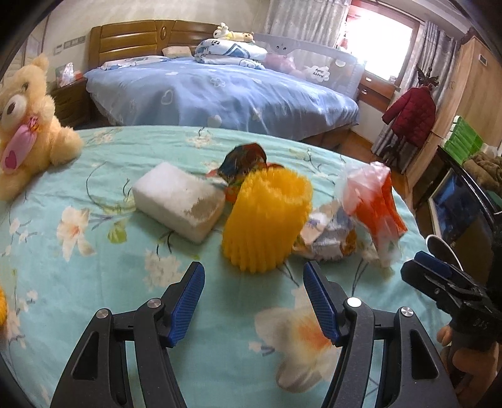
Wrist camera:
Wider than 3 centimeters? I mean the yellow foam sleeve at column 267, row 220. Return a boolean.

True

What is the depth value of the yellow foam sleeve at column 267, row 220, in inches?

Approx. 4.8 inches.

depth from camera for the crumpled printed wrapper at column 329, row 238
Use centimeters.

Approx. 16.4 centimeters.

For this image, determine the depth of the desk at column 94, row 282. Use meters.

Approx. 0.117 meters.

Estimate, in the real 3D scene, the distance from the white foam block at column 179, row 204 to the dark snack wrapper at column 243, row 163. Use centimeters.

Approx. 6.9 centimeters.

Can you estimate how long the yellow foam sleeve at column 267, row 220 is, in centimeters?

Approx. 8.8 centimeters.

